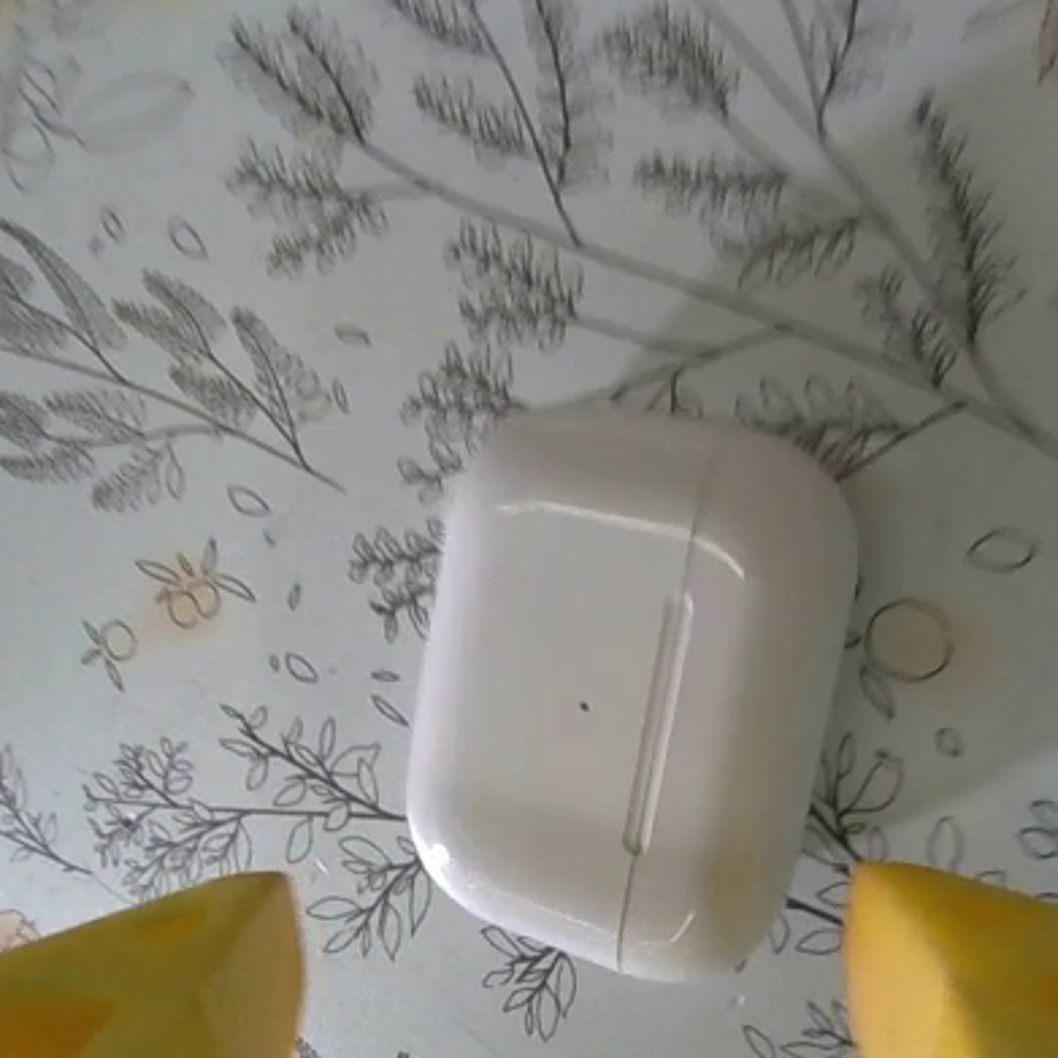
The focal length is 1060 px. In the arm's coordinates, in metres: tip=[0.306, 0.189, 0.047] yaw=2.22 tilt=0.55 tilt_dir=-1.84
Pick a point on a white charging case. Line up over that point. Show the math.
White charging case: pixel (634, 685)
Going straight down, the gripper lands at: (620, 872)
Error right in the image ≈ 0.002 m
Error up in the image ≈ 0.020 m
Image right, in the arm's axes = (cos(yaw), sin(yaw)) = (cos(2.22), sin(2.22)) = (-0.605, 0.797)
Image up, in the arm's axes = (-sin(yaw), cos(yaw)) = (-0.797, -0.605)
Move = error right · image right + error up · image up = 0.002 · (-0.605, 0.797) + 0.020 · (-0.797, -0.605) = (-0.017, -0.011) m
New position = tip + move = (0.306, 0.189) + (-0.017, -0.011) = (0.289, 0.178) m
Length of the move = √((-0.017)² + (-0.011)²) = 0.02025 m
Lined up already (within 0.02 m)? 0.02025 ≥ 0.02, so no
